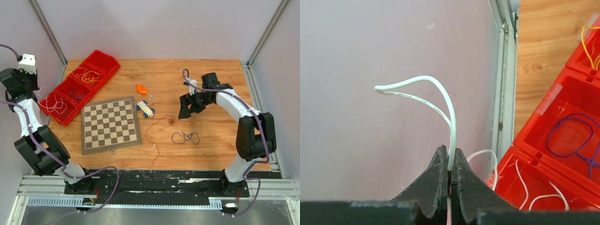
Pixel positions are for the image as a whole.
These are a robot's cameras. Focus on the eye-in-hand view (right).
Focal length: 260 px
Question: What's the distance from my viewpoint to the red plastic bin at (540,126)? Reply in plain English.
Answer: From the viewpoint of this photo, the red plastic bin at (540,126) is 33.5 centimetres away.

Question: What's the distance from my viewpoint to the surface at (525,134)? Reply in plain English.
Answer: From the viewpoint of this photo, the surface at (525,134) is 31.3 centimetres away.

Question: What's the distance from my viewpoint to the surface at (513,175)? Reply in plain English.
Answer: From the viewpoint of this photo, the surface at (513,175) is 32.7 centimetres away.

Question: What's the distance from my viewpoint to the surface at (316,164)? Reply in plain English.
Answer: From the viewpoint of this photo, the surface at (316,164) is 13.3 centimetres away.

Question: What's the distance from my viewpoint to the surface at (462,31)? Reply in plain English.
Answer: From the viewpoint of this photo, the surface at (462,31) is 33.7 centimetres away.

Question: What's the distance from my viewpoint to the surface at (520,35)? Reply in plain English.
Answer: From the viewpoint of this photo, the surface at (520,35) is 46.8 centimetres away.

